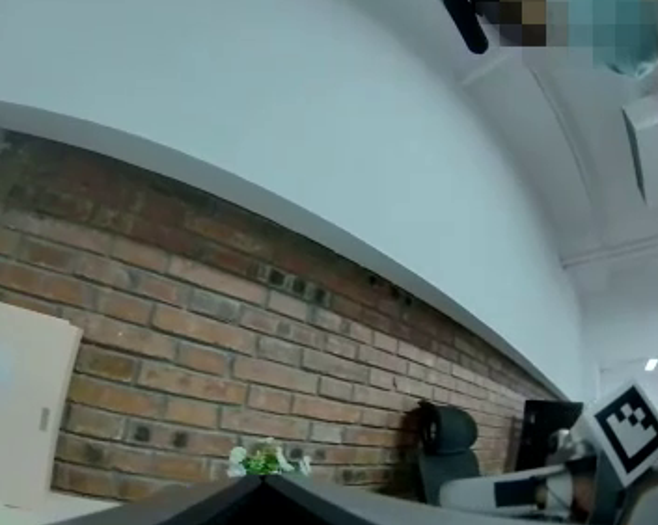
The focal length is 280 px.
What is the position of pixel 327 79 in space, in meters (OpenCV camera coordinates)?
(0.016, -0.536, 0.805)

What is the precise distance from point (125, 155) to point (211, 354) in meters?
0.442

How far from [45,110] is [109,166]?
7.19 inches

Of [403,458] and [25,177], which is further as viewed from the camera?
[403,458]

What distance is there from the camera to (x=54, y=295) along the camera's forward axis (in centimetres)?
35.8

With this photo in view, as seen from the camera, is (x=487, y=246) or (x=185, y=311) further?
(x=487, y=246)

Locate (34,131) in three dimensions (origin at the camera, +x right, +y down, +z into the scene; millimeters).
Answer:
(-531, -303, 359)

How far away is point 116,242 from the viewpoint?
46.3cm

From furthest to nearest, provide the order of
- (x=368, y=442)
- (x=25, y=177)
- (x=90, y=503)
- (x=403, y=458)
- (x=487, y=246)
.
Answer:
(x=487, y=246)
(x=403, y=458)
(x=368, y=442)
(x=25, y=177)
(x=90, y=503)

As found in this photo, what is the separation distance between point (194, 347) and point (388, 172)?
698 mm

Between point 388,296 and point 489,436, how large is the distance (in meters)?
1.024

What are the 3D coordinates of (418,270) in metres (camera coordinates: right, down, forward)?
(0.248, 0.018, 0.806)

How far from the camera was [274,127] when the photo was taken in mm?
616

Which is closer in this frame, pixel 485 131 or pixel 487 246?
pixel 487 246

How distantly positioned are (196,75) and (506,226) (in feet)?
4.981

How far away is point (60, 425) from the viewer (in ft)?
0.941

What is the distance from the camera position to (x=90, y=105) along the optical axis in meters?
0.376

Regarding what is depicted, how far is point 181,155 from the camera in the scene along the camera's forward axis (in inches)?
18.47

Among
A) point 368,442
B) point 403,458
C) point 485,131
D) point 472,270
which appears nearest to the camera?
point 368,442

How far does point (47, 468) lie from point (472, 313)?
1211 millimetres

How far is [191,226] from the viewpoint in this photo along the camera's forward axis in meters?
0.577

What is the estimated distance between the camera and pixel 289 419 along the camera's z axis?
583mm

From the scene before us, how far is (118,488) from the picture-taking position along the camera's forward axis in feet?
1.006
